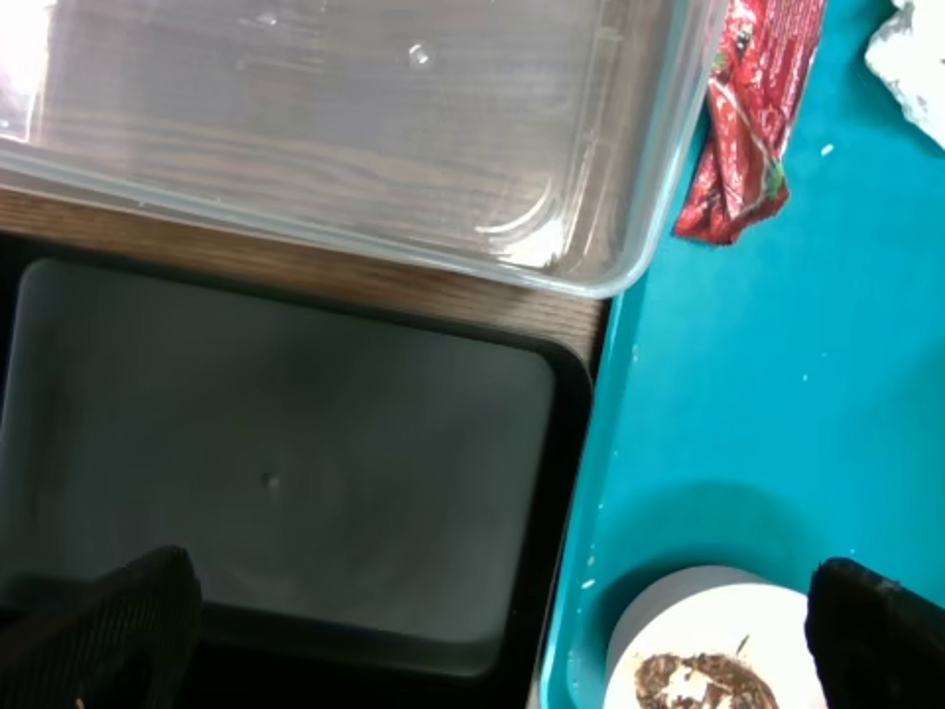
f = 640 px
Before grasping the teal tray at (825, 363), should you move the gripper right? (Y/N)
Y

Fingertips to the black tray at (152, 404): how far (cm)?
About 26.2 cm

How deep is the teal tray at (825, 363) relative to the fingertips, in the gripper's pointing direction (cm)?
About 20.8 cm

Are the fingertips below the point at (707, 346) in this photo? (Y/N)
Y

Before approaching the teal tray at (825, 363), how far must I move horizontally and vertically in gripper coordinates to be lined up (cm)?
Right 15.7 cm, then down 6.8 cm

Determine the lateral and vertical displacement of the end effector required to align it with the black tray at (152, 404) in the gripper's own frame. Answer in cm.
Left 16.5 cm, then down 8.0 cm

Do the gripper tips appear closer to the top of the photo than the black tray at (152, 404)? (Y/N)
N

